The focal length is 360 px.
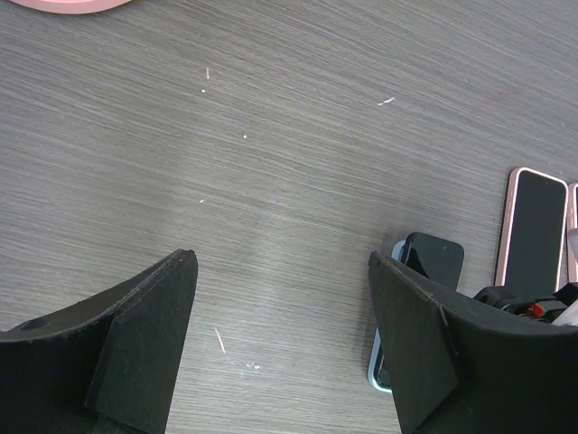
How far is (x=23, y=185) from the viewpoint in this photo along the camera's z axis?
11.03 inches

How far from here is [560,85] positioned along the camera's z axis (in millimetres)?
451

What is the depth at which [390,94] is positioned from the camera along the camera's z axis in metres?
0.380

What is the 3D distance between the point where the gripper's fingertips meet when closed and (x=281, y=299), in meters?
0.192

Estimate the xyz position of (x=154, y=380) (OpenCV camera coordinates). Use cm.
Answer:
(-3.9, 4.7, 10.2)

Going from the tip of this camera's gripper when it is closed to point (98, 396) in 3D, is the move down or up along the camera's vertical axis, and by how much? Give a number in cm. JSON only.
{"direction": "down", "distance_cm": 1.8}

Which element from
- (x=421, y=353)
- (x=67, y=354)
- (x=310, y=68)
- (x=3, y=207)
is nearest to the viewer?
(x=67, y=354)

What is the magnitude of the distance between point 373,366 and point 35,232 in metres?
0.322

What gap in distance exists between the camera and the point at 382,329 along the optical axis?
12.9 centimetres

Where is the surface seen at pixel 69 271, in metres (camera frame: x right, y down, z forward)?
(-0.179, 0.043, 0.285)

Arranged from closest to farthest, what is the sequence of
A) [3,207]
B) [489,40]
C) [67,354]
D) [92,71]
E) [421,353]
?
[67,354]
[421,353]
[3,207]
[92,71]
[489,40]

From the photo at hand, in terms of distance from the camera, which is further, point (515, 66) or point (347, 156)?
point (515, 66)

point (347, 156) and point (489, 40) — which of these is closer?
point (347, 156)

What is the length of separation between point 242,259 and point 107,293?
0.228 metres

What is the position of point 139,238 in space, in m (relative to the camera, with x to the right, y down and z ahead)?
(-0.128, 0.016, 0.302)

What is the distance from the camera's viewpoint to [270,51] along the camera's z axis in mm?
346

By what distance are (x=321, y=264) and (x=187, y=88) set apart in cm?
20.7

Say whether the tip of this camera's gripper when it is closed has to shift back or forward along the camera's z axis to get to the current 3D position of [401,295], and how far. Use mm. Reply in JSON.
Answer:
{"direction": "back", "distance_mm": 41}

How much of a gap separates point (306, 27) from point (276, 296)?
10.61 inches

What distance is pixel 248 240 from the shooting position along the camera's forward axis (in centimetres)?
32.7

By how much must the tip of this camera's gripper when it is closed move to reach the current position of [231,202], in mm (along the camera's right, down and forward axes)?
(-50, -33, 176)

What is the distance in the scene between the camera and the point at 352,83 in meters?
0.368

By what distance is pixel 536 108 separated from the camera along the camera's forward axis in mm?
437

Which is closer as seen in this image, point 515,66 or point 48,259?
point 48,259

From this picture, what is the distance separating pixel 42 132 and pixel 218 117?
5.65 inches

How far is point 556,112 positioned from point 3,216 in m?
0.605

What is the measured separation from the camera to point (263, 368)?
12.72 inches
